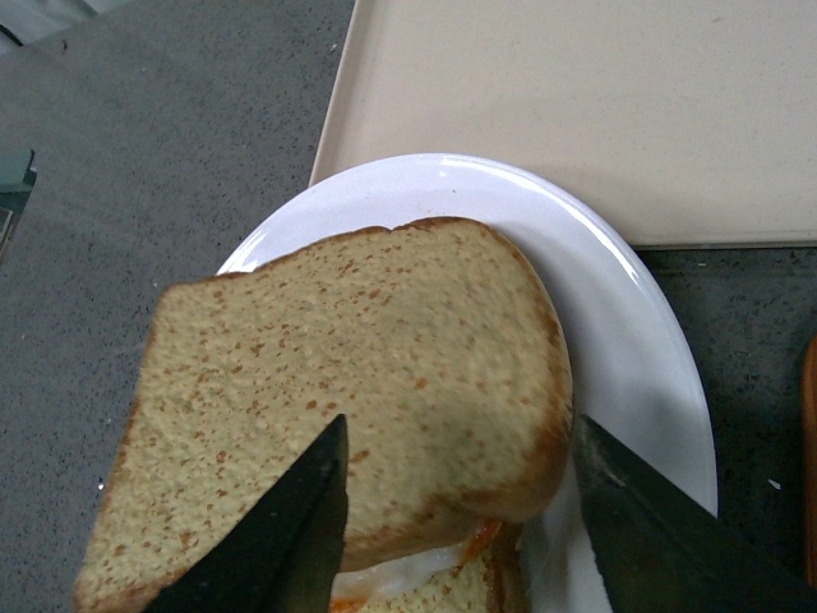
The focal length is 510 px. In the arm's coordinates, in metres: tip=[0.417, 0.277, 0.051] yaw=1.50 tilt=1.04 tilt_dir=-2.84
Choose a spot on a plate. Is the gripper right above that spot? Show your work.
Plate: at (637, 345)
Where the gripper would land: (494, 443)
Gap right in the image ~ 0.031 m
Gap up in the image ~ 0.028 m
Image right, in the arm's axes = (cos(yaw), sin(yaw)) = (cos(1.50), sin(1.50)) = (0.071, 0.997)
Image up, in the arm's axes = (-sin(yaw), cos(yaw)) = (-0.997, 0.071)
Move = gap right * image right + gap up * image up = 0.031 * (0.071, 0.997) + 0.028 * (-0.997, 0.071) = (-0.026, 0.033) m
Target = tip + move = (0.417, 0.277) + (-0.026, 0.033) = (0.391, 0.310) m
Length of the move = sqrt((-0.026)**2 + 0.033**2) = 0.042 m
Lined up (within 0.02 m)? 0.042 >= 0.02, so no
